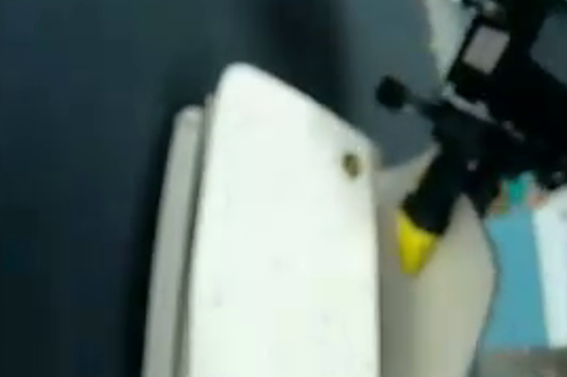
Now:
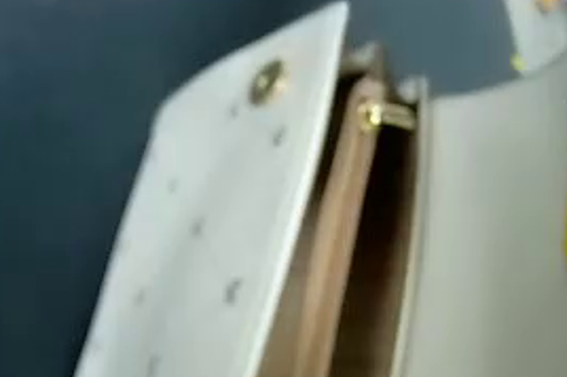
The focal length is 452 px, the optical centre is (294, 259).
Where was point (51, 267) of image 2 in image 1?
[117, 238]
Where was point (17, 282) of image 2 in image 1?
[87, 255]
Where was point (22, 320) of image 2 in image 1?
[96, 291]
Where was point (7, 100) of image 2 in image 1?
[50, 78]
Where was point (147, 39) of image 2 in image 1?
[166, 25]
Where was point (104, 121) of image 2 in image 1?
[143, 101]
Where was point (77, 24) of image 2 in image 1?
[104, 7]
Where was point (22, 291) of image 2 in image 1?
[92, 263]
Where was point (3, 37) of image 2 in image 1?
[35, 14]
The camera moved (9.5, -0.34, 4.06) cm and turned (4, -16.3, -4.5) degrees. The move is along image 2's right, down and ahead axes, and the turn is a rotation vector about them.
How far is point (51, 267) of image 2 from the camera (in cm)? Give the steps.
Match in image 1: (117, 238)
Lens distortion: too large to triangulate
Depth by eye ≈ 20.2 cm
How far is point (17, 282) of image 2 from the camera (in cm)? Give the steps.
Match in image 1: (87, 255)
Lens distortion: too large to triangulate
Depth by eye ≈ 19.2 cm
